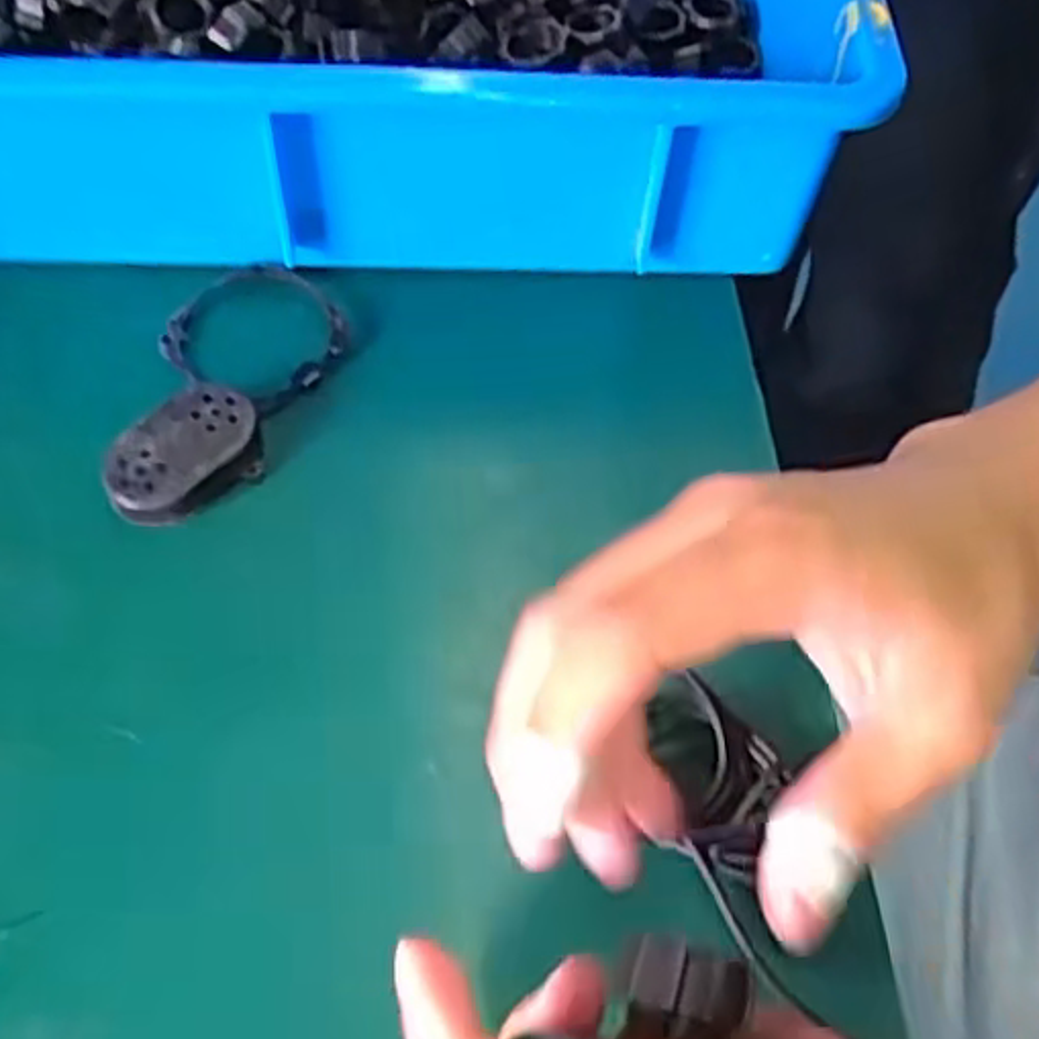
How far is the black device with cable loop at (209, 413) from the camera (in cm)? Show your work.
Edges: (303, 274), (122, 519)
Physical span ≈ 10.6 cm
Span in the image = √((303 - 122)² + (519 - 274)²) = 305 px
Focal length ≈ 1190 px
Distance = focal length · physical span / span in the image = 1190 · 10.6 / 305 = 41.4 cm
